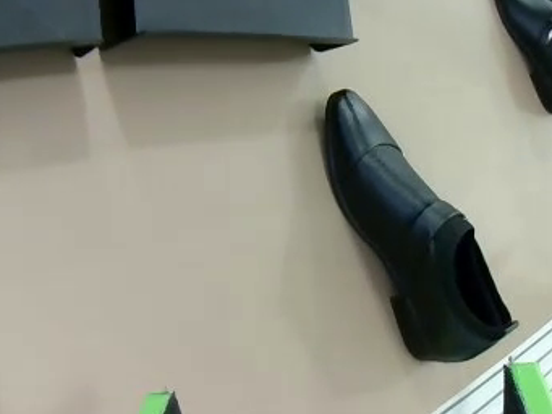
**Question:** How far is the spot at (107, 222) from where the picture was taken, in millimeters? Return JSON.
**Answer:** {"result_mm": 410}

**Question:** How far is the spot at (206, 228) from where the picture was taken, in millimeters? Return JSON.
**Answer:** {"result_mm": 453}

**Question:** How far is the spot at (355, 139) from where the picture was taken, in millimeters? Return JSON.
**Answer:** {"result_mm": 520}

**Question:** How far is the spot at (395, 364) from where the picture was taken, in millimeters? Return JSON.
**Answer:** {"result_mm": 524}

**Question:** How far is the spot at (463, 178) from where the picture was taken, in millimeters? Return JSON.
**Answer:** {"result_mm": 660}

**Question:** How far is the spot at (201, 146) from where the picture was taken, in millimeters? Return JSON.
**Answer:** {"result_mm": 471}

